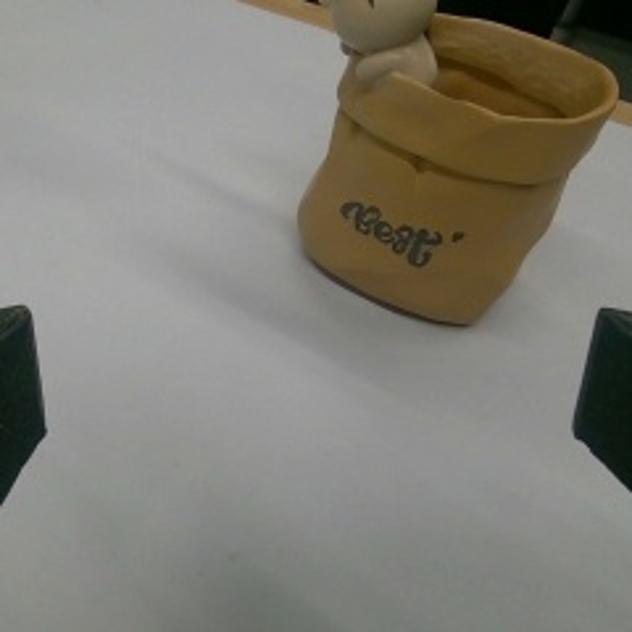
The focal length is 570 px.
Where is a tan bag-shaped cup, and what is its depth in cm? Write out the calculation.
Position in the image: (433, 196)
Opposite edges: (341, 102), (551, 217)
Size in the image = √((551 - 341)² + (217 - 102)²) = 239 px
Physical size ≈ 7.2 cm
Depth = focal length · physical size / size in the image = 570 · 7.2 / 239 = 17.2 cm
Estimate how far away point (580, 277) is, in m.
0.223
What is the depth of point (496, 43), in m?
0.190
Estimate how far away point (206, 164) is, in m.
0.260
